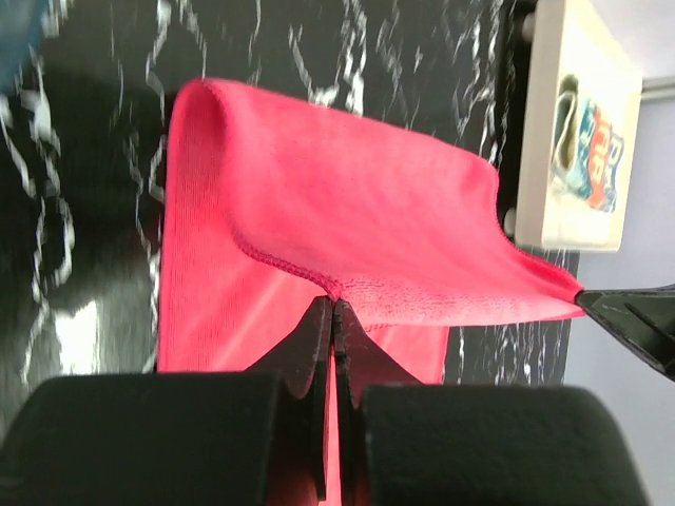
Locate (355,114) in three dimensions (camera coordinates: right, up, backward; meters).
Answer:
(0.012, 0.104, -0.299)

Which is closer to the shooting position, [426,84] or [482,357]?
[426,84]

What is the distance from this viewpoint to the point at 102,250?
0.650ft

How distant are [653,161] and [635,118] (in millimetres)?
81

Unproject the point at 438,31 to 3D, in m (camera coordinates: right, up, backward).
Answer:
(0.087, 0.199, -0.359)

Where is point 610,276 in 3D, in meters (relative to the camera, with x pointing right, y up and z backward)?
(0.491, -0.036, -0.738)

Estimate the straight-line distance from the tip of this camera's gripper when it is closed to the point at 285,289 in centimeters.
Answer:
11.9

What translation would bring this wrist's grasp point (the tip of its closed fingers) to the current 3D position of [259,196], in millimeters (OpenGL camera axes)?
(-42, 53, -80)

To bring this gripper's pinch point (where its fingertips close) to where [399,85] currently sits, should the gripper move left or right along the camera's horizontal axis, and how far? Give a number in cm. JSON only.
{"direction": "right", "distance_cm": 5.1}

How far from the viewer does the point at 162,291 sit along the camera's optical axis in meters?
0.218

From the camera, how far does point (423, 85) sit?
355 mm

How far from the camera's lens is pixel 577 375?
75.7 centimetres

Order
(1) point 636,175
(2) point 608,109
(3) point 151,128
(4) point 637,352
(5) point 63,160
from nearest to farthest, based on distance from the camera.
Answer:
(5) point 63,160 → (3) point 151,128 → (4) point 637,352 → (2) point 608,109 → (1) point 636,175

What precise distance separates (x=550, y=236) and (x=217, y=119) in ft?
1.393

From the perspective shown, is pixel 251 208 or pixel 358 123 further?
pixel 358 123

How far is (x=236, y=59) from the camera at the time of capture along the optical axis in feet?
0.767

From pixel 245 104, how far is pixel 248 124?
0.011 m

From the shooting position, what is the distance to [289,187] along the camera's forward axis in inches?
9.39

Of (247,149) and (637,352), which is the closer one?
(247,149)

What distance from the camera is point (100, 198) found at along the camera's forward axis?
0.639 feet

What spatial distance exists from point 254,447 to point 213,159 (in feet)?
0.685

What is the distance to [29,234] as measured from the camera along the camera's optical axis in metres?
0.177

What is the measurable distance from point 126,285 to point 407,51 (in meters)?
0.277

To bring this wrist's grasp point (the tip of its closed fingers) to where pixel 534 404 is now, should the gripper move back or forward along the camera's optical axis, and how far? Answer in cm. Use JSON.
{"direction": "back", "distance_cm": 11.6}

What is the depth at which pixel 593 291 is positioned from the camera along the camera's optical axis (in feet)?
1.124

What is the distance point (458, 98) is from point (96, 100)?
1.035 ft

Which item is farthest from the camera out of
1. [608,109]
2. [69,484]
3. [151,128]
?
[608,109]
